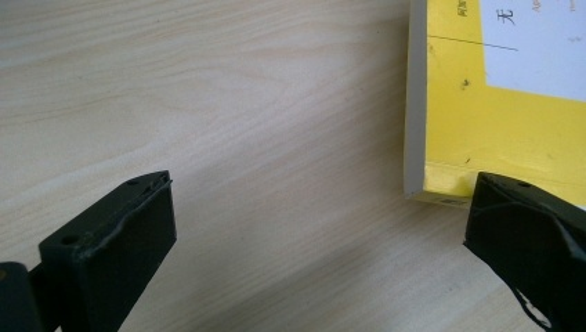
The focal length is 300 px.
Which has the lower depth value, the spot at (357, 274) or the spot at (210, 78)?
Options: the spot at (210, 78) | the spot at (357, 274)
the spot at (357, 274)
Checking: how far is the spot at (35, 183) from my camera right now?
Options: 12.2 inches | 7.6 inches | 4.7 inches | 2.9 inches
4.7 inches
Tell me if the spot at (460, 278) is farther away than the spot at (541, 195).
Options: No | Yes
Yes
What is the depth value of the spot at (499, 169)?
Options: 2.0 inches | 3.7 inches | 1.1 inches | 0.6 inches
3.7 inches
What distance separates the spot at (71, 206) from the camera?
Options: 1.5 inches | 2.6 inches | 8.1 inches | 4.6 inches
4.6 inches
Kindly provide the distance between the spot at (210, 78) and the spot at (71, 206).
Options: 3.2 inches | 2.0 inches
3.2 inches
